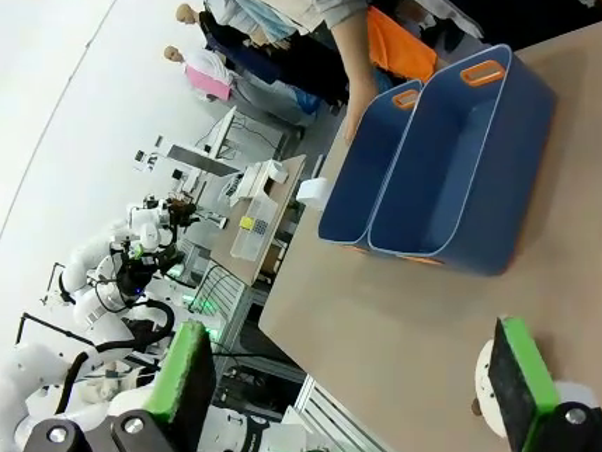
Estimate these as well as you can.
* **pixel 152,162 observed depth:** 13.9 ft
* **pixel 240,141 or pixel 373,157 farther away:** pixel 240,141
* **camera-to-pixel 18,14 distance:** 15.9 ft
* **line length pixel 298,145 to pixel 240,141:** 2.0 ft
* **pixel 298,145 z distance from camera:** 17.1 ft
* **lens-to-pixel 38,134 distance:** 16.4 ft
